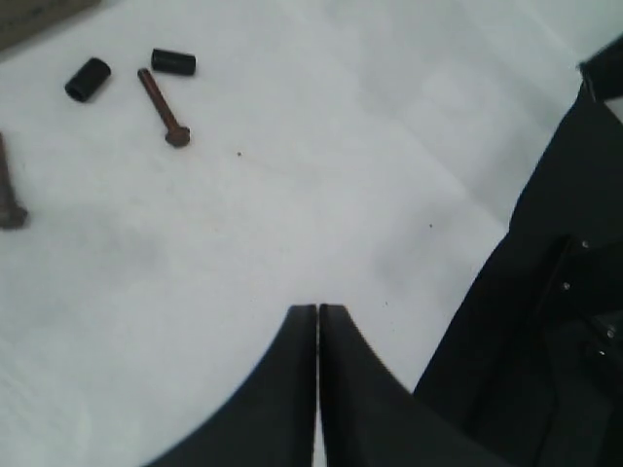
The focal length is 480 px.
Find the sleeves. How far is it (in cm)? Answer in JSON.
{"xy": [88, 78], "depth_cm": 36.2}
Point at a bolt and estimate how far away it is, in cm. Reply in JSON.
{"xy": [163, 108], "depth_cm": 38.6}
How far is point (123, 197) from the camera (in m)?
0.359
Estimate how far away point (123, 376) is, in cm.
32.0
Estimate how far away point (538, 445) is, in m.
0.446
